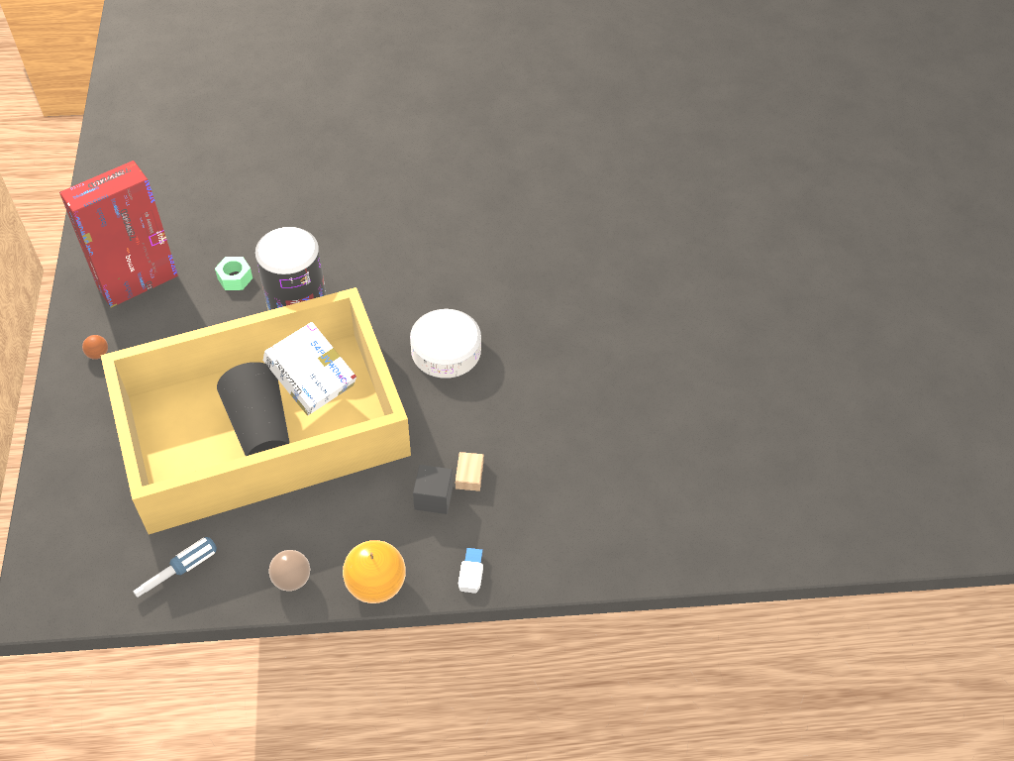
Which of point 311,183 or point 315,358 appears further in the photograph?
point 311,183

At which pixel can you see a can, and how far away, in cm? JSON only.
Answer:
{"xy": [289, 267], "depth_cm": 138.4}

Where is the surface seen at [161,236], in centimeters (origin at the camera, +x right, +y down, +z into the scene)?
(-42.1, -17.6, 145.2)

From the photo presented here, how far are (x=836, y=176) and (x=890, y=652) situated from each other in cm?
83.1

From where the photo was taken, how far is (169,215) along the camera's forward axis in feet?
5.177

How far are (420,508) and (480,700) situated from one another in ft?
2.346

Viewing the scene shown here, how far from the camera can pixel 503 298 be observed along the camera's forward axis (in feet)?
4.936

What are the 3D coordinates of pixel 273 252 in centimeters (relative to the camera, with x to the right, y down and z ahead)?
(-27.3, -15.0, 139.7)

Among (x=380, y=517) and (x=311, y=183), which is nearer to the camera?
(x=380, y=517)

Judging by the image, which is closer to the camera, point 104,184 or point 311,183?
point 104,184

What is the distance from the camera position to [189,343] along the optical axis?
4.483 ft

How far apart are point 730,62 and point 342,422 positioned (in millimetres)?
840

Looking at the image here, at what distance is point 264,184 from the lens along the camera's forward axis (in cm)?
161.4

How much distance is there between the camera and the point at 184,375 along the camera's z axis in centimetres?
140.6

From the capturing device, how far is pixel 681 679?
6.407ft

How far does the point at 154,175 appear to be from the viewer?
162.1 cm

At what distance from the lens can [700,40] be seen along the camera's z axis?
5.942ft

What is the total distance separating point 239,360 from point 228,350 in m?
0.025
